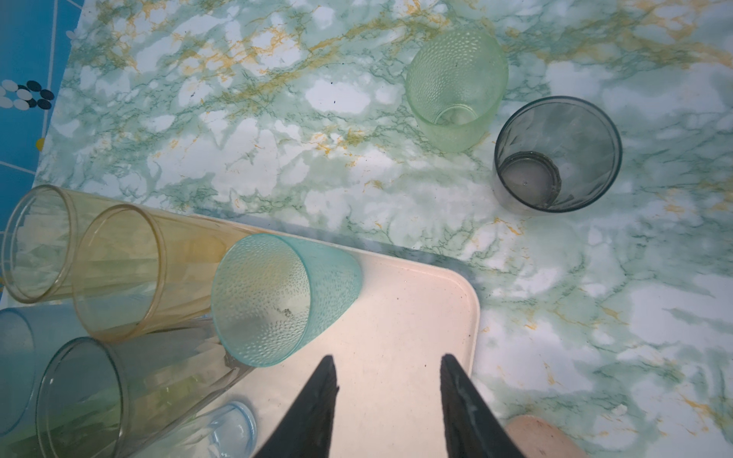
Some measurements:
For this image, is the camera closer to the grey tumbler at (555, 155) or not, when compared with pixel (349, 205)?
Yes
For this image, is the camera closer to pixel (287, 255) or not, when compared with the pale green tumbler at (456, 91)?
Yes
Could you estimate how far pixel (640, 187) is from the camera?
About 22.1 cm
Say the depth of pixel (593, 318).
About 21.7 cm
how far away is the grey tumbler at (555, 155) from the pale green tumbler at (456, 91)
About 10.6 cm
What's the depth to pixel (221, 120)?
About 35.0 cm
